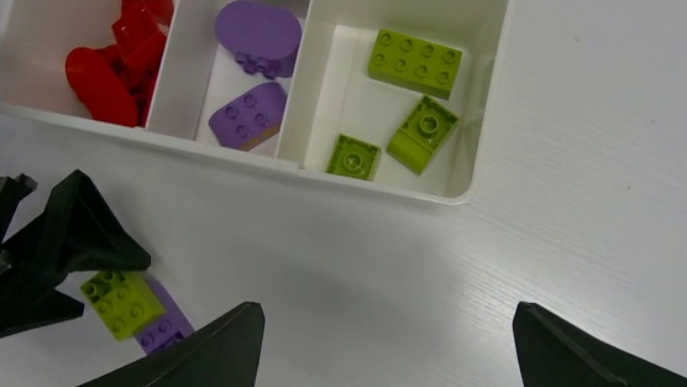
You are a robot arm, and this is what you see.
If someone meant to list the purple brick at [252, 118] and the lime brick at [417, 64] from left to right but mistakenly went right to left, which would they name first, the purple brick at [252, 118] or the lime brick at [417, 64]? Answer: the lime brick
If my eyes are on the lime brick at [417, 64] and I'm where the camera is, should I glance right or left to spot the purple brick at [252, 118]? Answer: left
